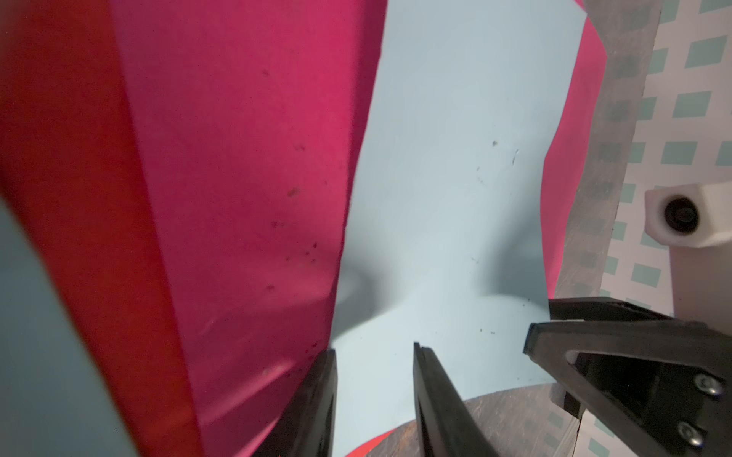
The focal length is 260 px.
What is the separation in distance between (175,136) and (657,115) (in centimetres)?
58.7

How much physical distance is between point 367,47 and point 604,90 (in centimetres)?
27.4

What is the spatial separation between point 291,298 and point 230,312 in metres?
0.02

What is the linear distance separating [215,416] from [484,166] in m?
0.13

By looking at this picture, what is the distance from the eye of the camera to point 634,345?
117 mm

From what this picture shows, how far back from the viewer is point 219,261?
0.07 meters

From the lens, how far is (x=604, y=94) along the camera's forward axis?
0.769 ft

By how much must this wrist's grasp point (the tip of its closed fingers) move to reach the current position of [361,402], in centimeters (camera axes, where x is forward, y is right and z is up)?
(1.5, -0.4, -2.3)

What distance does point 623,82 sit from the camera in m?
0.27

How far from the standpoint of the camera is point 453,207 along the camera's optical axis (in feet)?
0.37

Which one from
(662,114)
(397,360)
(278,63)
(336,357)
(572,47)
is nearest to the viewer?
(278,63)

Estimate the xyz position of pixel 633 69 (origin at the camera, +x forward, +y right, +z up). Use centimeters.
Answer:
(28.2, 29.2, 15.8)

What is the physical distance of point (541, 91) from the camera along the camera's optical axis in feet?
0.45

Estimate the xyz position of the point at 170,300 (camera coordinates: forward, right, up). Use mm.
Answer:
(61, -48, -18)

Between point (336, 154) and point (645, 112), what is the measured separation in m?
0.55

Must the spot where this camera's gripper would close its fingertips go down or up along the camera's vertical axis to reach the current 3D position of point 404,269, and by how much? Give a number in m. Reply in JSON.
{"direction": "up", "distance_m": 0.032}

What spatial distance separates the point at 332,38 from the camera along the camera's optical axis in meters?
0.07

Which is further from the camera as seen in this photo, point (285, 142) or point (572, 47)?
point (572, 47)

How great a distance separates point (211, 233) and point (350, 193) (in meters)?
0.04

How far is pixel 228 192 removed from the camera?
63mm

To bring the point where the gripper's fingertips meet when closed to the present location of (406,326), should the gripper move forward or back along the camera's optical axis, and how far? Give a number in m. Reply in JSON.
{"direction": "forward", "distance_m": 0.022}

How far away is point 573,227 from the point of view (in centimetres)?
25.0

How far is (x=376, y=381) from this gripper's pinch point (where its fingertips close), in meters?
0.02

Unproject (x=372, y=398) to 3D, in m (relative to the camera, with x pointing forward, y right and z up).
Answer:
(0.114, 0.001, -0.074)

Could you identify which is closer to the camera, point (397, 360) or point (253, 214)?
point (253, 214)

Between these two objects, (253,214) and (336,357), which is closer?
(253,214)

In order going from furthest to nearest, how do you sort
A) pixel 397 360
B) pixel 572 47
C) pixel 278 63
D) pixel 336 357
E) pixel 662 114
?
1. pixel 662 114
2. pixel 572 47
3. pixel 397 360
4. pixel 336 357
5. pixel 278 63
